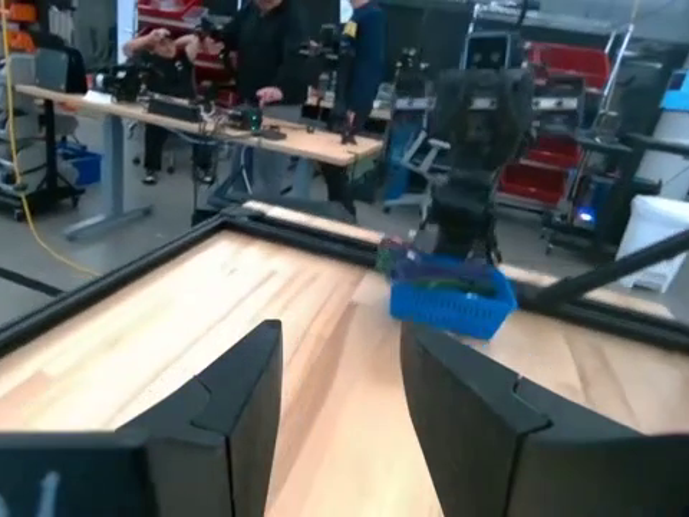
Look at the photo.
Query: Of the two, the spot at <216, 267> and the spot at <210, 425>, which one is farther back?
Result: spot at <216, 267>
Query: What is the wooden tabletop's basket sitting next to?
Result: a black frame bar
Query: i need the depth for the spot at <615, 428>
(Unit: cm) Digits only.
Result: 6.3
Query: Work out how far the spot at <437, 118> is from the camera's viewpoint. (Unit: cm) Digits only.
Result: 49.1
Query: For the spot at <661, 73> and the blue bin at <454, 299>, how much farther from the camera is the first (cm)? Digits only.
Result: 311.0
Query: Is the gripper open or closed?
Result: open
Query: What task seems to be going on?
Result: unclear; perhaps handling items in a basket
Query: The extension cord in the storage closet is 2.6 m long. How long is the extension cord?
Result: 2.6 m
